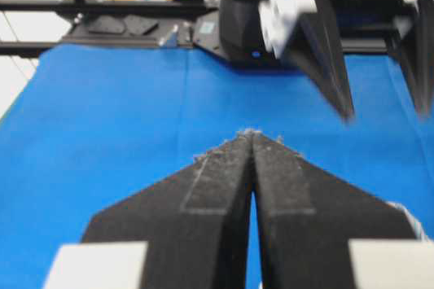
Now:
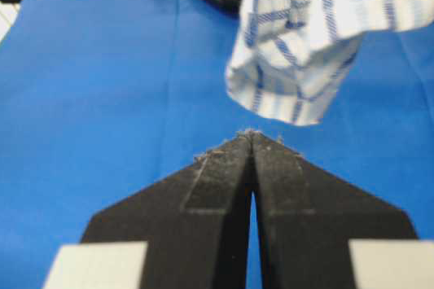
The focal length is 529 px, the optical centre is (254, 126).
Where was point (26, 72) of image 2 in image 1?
[43, 123]
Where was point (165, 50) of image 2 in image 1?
[175, 104]
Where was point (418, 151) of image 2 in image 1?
[417, 203]
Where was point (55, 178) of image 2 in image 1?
[68, 224]
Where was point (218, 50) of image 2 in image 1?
[225, 104]
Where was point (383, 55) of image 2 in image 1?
[382, 111]
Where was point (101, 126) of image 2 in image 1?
[112, 175]
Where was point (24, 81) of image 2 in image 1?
[41, 131]
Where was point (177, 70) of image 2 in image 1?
[186, 123]
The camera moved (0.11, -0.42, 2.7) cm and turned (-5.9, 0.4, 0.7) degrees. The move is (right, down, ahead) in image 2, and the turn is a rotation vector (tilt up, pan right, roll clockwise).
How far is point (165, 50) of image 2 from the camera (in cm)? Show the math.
Same point in image 1: (175, 104)
Lens distortion: small
With the camera's turn undone = (175, 104) rotated by (5.9, -0.4, -0.7) degrees = (170, 50)
Parallax in x = 170 - 165 = 5 px, too small to triangulate
Estimated depth ≈ 64.4 cm
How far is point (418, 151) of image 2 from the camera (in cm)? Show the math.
Same point in image 1: (417, 203)
Lens distortion: small
With the camera's turn undone = (417, 203) rotated by (5.9, -0.4, -0.7) degrees = (412, 146)
Parallax in x = 412 - 418 = -6 px, too small to triangulate
Estimated depth ≈ 52.3 cm
